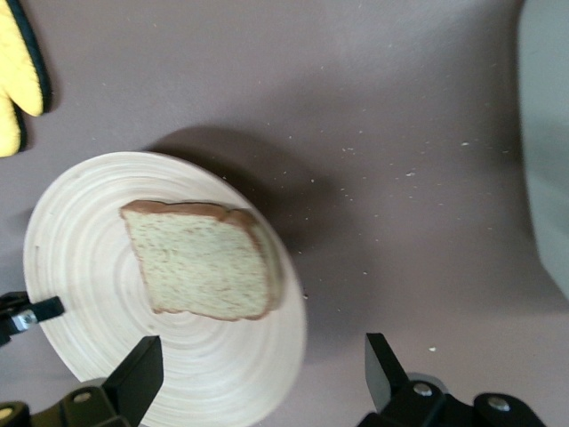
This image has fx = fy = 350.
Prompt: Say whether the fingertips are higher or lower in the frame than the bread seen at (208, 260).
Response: lower

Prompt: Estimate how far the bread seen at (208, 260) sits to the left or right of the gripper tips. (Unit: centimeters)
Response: left: 5.5cm

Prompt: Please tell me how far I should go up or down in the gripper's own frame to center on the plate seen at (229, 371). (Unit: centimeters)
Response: down: 12.7cm

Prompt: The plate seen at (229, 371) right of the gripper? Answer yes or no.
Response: no

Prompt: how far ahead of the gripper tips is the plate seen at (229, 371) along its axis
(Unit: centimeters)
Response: 18.3cm

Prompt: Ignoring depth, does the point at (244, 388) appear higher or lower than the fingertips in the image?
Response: lower

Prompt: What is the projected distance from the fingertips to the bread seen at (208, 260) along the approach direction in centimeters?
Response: 13.4cm

